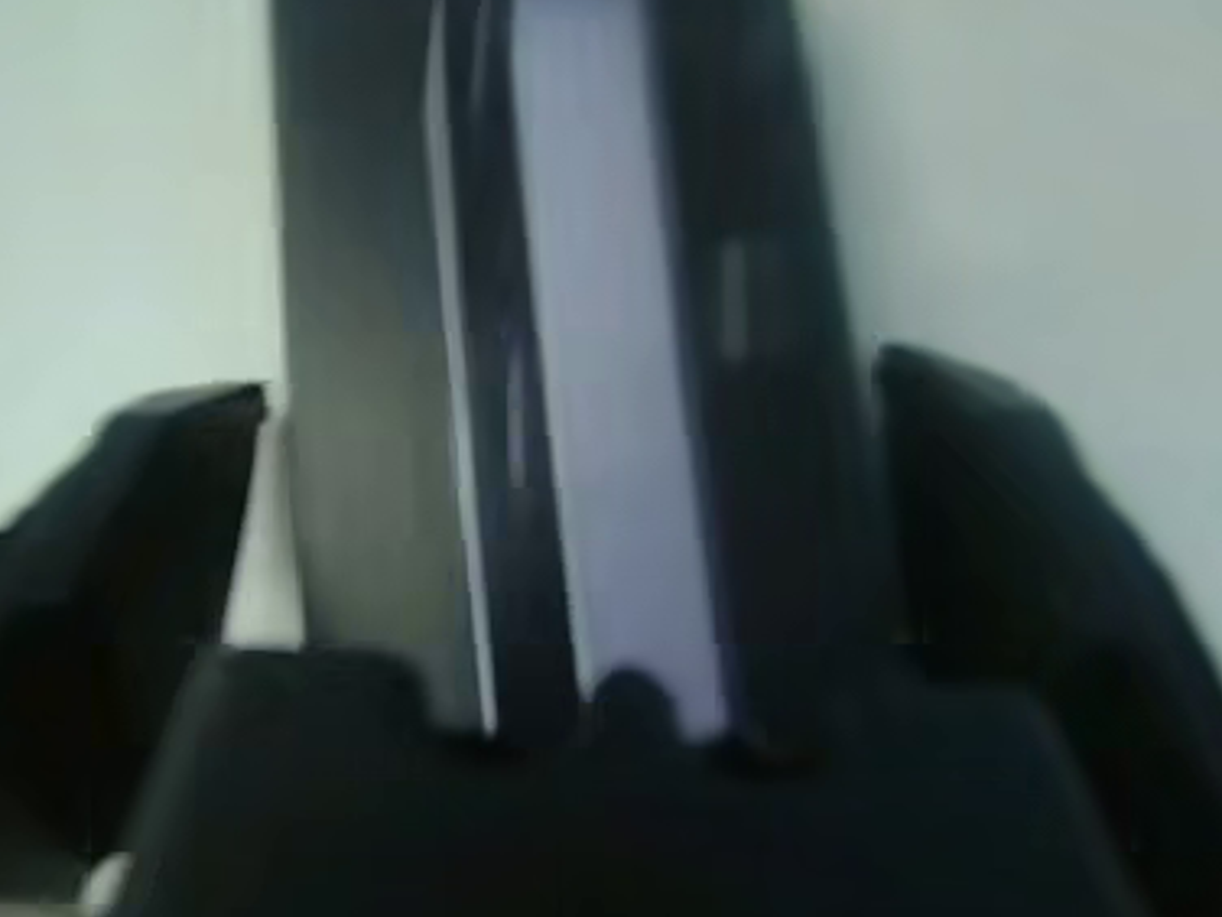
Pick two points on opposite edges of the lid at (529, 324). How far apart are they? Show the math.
Actual span ≈ 5.9 cm
Edge pixels: (287, 356), (838, 285)
Span in the image = √((838 - 287)² + (356 - 285)²) = 556 px
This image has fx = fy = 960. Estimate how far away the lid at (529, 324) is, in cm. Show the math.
Distance from the camera = focal length × actual span / span in the image = 960 × 5.9 / 556 = 10.2 cm
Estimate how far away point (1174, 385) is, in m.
0.118
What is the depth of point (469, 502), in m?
0.100
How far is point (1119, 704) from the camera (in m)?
0.077
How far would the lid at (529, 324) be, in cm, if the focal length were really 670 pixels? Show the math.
Distance from the camera = focal length × actual span / span in the image = 670 × 5.9 / 556 = 7.1 cm
